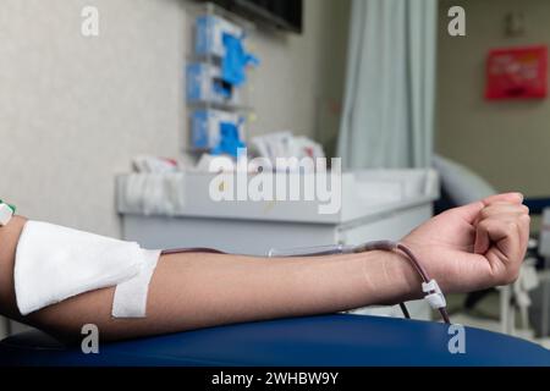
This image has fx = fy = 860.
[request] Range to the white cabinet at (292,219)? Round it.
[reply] 98 in
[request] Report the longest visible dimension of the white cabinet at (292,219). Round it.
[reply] 37 in
